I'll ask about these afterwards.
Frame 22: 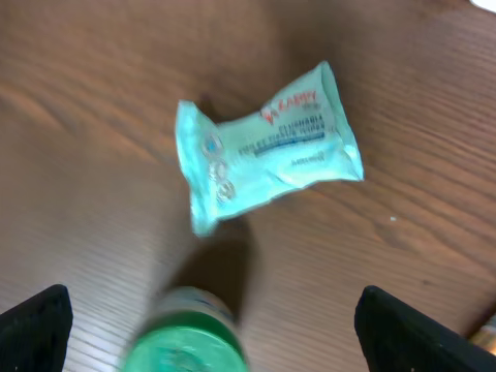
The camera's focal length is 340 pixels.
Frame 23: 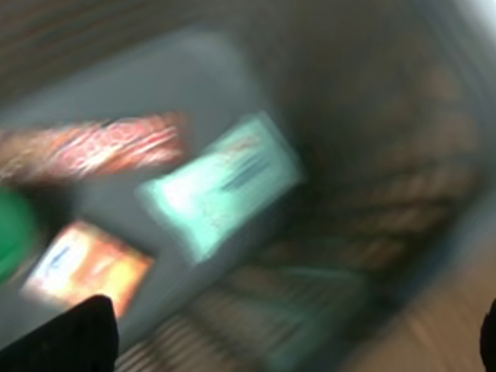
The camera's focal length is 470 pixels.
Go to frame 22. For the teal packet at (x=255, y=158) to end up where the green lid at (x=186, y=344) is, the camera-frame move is 4 centimetres left, 9 centimetres down and 6 centimetres back.
